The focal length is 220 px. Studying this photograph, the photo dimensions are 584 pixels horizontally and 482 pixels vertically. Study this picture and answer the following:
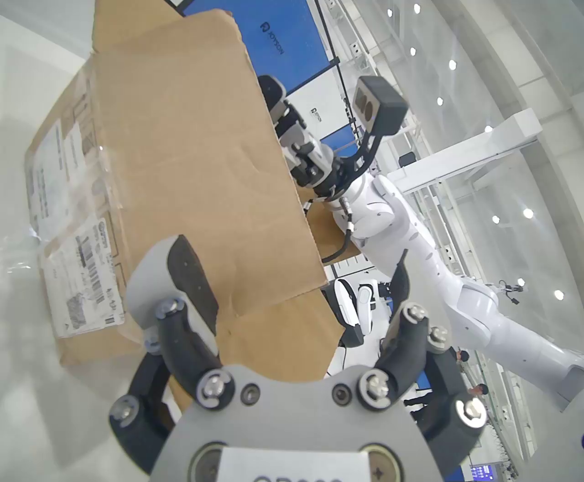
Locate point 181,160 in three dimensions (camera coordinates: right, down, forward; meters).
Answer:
(-0.079, -0.054, 0.144)

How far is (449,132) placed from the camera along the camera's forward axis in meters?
4.96

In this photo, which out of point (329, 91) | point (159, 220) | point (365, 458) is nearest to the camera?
point (365, 458)

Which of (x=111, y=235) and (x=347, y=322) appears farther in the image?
(x=347, y=322)

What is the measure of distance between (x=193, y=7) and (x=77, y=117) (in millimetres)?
2407

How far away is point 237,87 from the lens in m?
0.15

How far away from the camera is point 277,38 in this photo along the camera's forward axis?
6.709 ft

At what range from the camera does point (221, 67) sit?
0.485 ft

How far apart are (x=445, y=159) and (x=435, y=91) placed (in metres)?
1.98

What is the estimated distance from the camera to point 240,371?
6.4cm

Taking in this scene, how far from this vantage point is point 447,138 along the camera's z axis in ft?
16.38

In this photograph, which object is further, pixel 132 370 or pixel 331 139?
pixel 331 139

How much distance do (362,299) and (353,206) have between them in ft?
6.98

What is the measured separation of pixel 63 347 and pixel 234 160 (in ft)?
0.77

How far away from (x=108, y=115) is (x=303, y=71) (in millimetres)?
3027

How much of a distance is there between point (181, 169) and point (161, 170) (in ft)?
0.05

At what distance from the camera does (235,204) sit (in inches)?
5.67

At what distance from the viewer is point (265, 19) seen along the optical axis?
1850mm

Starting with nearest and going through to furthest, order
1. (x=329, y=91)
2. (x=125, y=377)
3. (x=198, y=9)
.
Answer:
(x=125, y=377)
(x=198, y=9)
(x=329, y=91)

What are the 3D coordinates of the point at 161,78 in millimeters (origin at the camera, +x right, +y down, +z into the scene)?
(-97, -115, 146)

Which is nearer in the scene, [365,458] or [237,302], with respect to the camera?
[365,458]

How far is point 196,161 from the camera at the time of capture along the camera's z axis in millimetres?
144

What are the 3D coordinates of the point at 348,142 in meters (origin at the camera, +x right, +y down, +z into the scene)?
(0.935, -1.802, 3.973)
